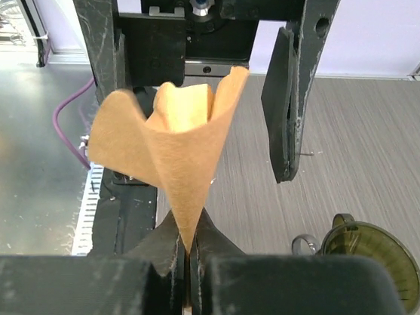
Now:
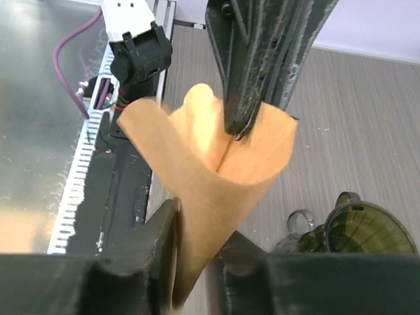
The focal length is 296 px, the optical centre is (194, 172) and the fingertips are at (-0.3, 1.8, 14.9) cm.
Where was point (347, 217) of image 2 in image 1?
[345, 238]
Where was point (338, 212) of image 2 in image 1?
[334, 234]
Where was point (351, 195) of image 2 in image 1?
[344, 216]
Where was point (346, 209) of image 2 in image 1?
[341, 231]
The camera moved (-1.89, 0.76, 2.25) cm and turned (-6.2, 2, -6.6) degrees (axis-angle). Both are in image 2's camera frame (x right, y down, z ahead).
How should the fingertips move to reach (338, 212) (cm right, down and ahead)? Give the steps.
In image 1: (334, 234)
Lens distortion: small
Corrected for the turn = (334, 234) rotated by (6.2, -2, 6.6) degrees = (313, 215)
Disparity in x = 313 - 338 = -25 px
Pixels from centre = 313 - 194 = 119 px
Depth = (focal length * move right - pixels from centre * move ahead) / disparity = (296 * (-1.89) - 119 * 2.25) / (-25) = (-559.44 - 267.75) / (-25) = -827.19 / (-25) = 33.1 cm
Right of the camera: about 16.3 cm
Down from the camera: about 4.5 cm
From the fingertips = (right, down, depth) - fingertips = (16.3, 4.5, 33.1) - (-0.3, 1.8, 14.9) = (16.6, 2.7, 18.2) cm
Is that point where the fingertips would close? no
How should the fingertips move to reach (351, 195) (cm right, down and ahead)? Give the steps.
In image 1: (344, 216)
Lens distortion: small
Corrected for the turn = (344, 216) rotated by (6.2, -2, 6.6) degrees = (325, 199)
Disparity in x = 325 - 351 = -26 px
Pixels from centre = 325 - 194 = 131 px
Depth = (focal length * move right - pixels from centre * move ahead) / disparity = (296 * (-1.89) - 131 * 2.25) / (-26) = (-559.44 - 294.75) / (-26) = -854.19 / (-26) = 32.9 cm
Right of the camera = (x - centre x) * depth / focal length = (351 - 194) * 32.9 / 296 = 17.5 cm
Down from the camera = (y - centre y) * depth / focal length = (195 - 172) * 32.9 / 296 = 2.6 cm
From the fingertips = (right, down, depth) - fingertips = (17.5, 2.6, 32.9) - (-0.3, 1.8, 14.9) = (17.8, 0.8, 18.0) cm
Is that point where the fingertips would close? no
